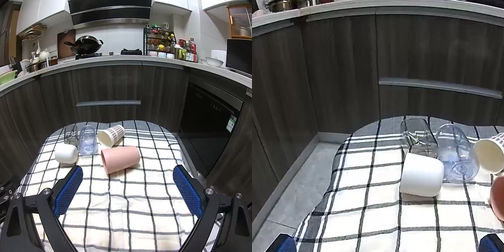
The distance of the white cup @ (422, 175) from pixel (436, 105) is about 0.756 meters.
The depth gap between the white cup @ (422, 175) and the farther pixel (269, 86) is 0.513 meters.
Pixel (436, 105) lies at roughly 1.028 meters from the camera.
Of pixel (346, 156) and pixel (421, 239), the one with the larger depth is pixel (346, 156).
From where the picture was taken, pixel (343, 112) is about 1.188 meters away.
